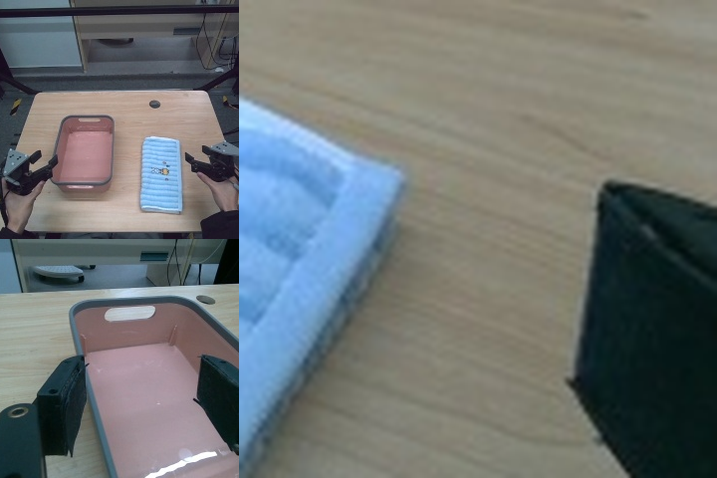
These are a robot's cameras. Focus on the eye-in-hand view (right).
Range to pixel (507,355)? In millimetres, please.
approximately 238 millimetres

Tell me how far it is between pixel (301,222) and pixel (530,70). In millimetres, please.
approximately 106 millimetres

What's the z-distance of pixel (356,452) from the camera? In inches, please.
approximately 8.5 inches

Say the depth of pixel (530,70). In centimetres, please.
approximately 30.3 centimetres

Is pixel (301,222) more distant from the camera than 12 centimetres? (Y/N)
Y

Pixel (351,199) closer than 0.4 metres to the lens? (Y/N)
Y

